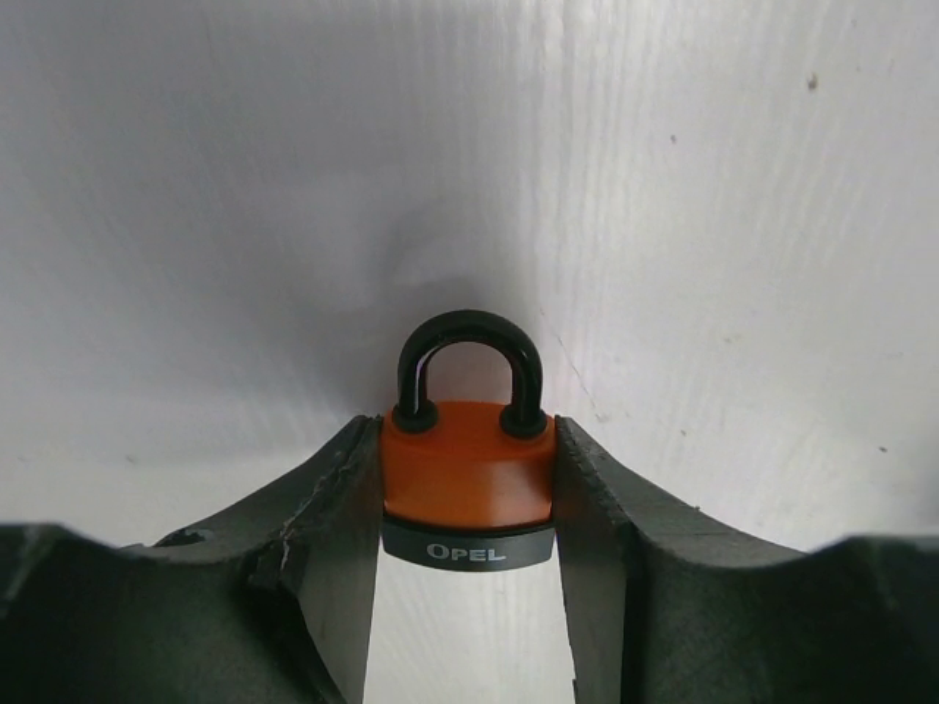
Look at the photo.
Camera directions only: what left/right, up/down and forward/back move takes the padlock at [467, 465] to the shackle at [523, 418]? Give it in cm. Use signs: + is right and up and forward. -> [1.2, 0.9, 0.5]
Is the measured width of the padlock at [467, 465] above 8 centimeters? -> No
